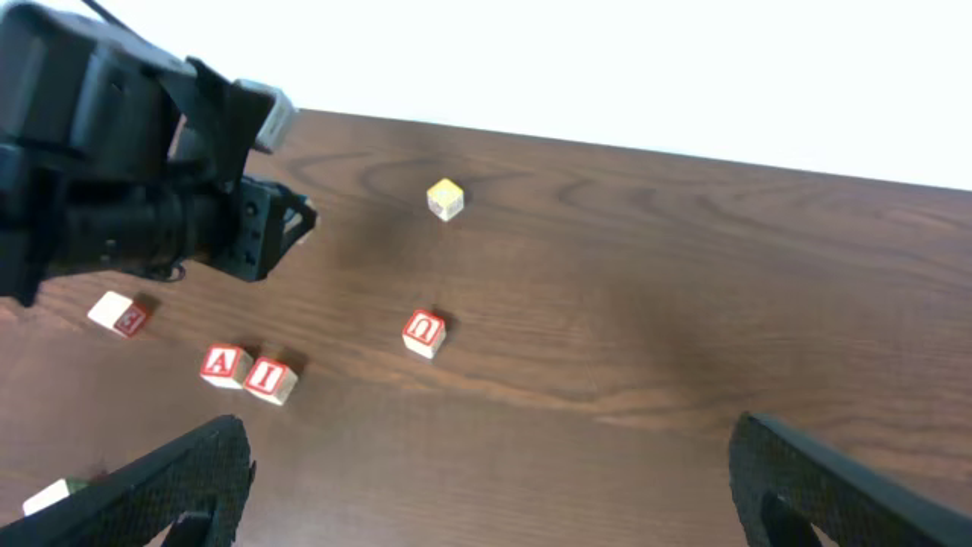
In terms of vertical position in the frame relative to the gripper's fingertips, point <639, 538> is further down.
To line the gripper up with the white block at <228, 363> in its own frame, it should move 0.233 meters left and 0.192 meters down.
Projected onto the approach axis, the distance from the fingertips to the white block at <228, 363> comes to 0.299 meters.
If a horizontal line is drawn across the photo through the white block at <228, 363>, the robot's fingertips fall below it.
